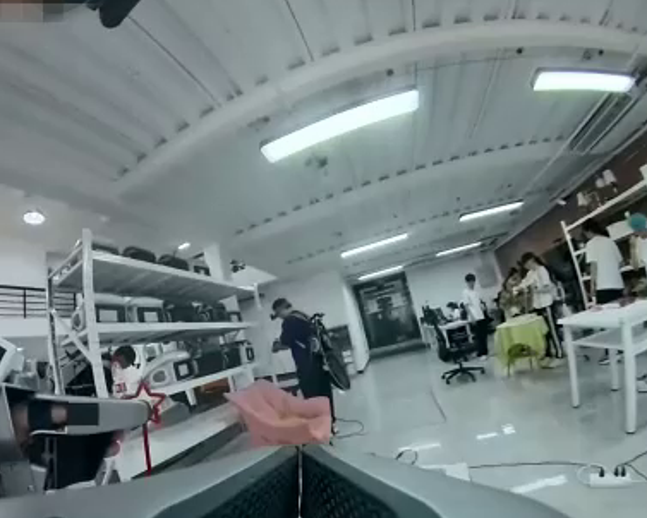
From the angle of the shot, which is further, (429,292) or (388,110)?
(429,292)

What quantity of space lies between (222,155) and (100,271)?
1492 millimetres

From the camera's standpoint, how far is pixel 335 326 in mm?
5177

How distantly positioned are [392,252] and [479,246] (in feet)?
6.574

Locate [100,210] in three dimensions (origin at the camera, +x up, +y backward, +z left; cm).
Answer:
(59.2, -207.6, 215.1)

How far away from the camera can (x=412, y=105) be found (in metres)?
1.759

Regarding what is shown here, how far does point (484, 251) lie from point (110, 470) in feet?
22.269

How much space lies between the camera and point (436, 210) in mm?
4711

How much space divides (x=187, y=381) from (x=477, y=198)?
5201 mm

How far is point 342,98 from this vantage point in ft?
6.750

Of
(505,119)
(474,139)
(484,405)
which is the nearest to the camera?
(484,405)

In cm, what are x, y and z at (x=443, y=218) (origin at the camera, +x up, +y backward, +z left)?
(85.7, -507.9, -237.7)

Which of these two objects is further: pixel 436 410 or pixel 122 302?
pixel 436 410

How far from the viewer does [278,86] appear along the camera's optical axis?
5.491ft

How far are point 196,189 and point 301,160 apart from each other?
1153 millimetres

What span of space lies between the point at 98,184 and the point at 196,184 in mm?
963

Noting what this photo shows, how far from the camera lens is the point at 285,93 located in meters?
1.670

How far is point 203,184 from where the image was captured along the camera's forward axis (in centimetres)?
261.7

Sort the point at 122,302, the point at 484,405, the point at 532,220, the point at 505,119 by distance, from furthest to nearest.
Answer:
the point at 532,220 > the point at 505,119 > the point at 484,405 > the point at 122,302

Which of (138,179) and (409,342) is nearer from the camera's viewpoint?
(138,179)

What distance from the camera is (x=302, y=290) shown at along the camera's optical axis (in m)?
5.487

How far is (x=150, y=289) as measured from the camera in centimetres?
193.1

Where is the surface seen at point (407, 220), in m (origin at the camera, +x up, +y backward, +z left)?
(0.758, -4.940, -1.585)
